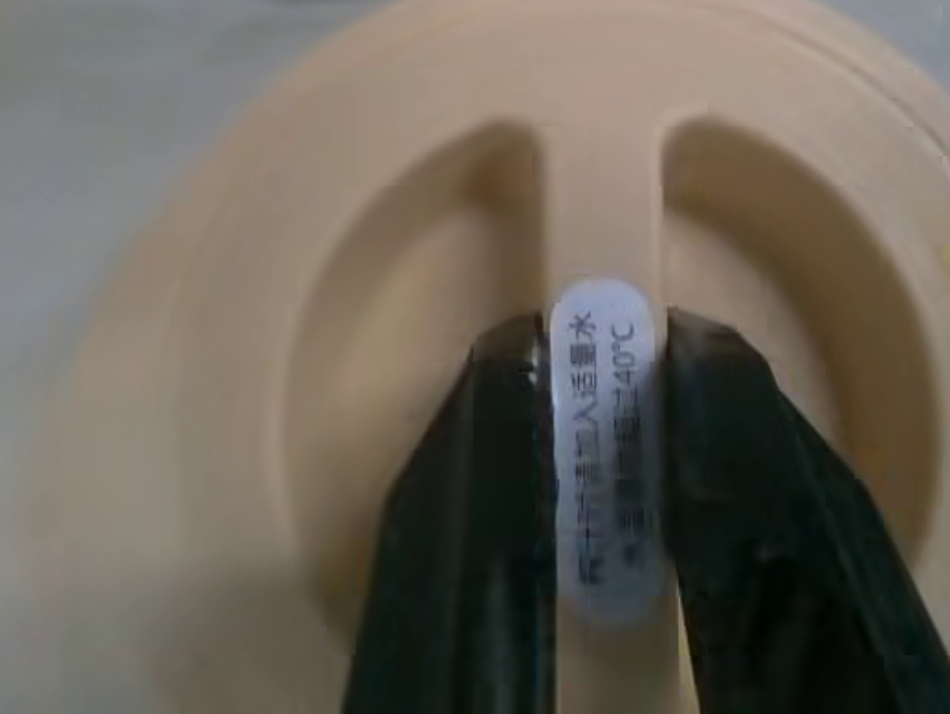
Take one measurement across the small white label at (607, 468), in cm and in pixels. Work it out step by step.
True size ≈ 4.0 cm
Endpoints: (600, 279), (613, 622)
Apparent size = √((613 − 600)² + (622 − 279)²) = 343 px
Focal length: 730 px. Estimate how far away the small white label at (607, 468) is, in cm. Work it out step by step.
Distance from the camera = focal length × true size / apparent size = 730 × 4.0 / 343 = 8.5 cm
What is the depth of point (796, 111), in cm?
10.5
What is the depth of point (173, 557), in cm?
8.7
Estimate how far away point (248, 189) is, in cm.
10.1
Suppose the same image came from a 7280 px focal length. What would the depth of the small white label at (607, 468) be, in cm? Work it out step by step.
Distance from the camera = focal length × true size / apparent size = 7280 × 4.0 / 343 = 84.9 cm
